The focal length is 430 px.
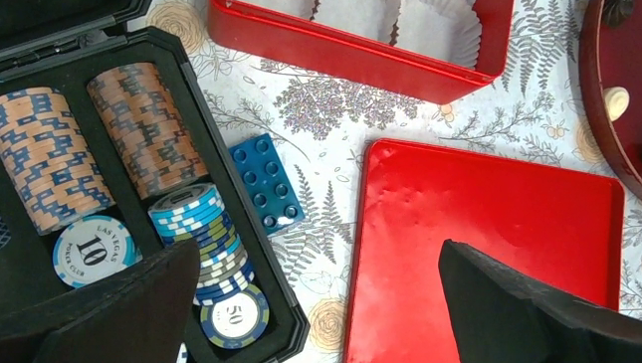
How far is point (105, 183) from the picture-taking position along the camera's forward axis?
0.231m

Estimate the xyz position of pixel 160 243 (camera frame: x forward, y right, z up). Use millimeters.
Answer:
(237, -89, -34)

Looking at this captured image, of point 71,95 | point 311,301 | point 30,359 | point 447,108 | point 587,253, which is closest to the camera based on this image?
point 30,359

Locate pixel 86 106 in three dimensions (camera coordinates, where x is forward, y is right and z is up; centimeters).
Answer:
(23.5, -12.8, 4.0)

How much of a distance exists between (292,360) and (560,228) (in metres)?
0.256

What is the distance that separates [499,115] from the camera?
362 mm

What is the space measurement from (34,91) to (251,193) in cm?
13.0

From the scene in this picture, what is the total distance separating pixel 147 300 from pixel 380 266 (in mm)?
238

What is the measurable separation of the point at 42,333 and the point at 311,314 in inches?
9.97

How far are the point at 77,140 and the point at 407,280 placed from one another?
0.241 meters

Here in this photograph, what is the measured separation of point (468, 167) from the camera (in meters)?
0.349

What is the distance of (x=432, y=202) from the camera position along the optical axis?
0.339 metres

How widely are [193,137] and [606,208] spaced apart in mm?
363

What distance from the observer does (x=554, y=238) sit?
1.201 feet

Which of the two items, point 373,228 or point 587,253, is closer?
point 373,228

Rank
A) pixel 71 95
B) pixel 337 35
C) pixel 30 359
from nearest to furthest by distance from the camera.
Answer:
pixel 30 359
pixel 71 95
pixel 337 35

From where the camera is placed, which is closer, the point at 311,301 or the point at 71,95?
the point at 71,95

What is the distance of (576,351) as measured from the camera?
0.069 m

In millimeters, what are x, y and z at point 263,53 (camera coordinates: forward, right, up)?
(305, -41, 90)

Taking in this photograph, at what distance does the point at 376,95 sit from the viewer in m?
0.335

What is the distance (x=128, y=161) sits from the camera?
0.747 ft

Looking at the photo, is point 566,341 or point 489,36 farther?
point 489,36

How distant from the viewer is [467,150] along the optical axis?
1.121ft
